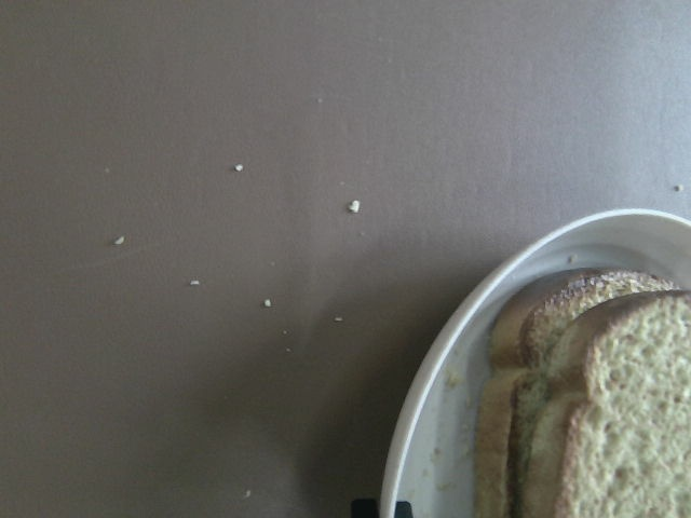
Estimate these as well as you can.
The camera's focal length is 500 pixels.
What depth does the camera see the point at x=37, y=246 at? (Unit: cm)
13.9 cm
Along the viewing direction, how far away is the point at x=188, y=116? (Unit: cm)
15.1 cm
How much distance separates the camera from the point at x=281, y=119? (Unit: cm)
16.1 cm
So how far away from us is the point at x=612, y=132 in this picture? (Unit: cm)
20.6 cm
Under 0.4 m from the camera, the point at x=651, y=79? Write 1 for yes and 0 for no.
1
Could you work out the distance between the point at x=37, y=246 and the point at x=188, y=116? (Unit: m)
0.057 m
